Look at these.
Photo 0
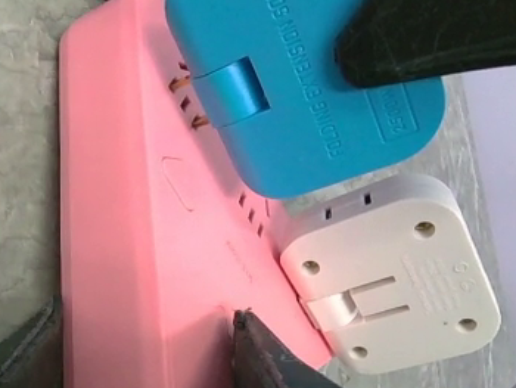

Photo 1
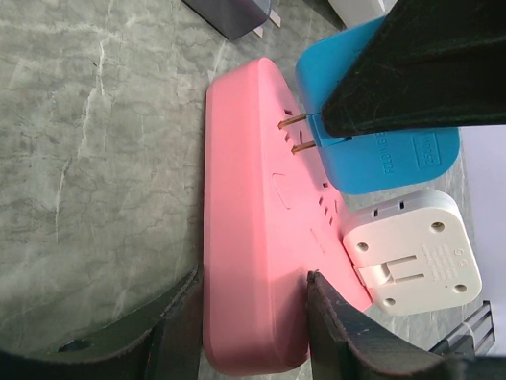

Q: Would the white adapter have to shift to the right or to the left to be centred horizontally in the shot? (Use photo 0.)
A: left
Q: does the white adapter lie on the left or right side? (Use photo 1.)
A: right
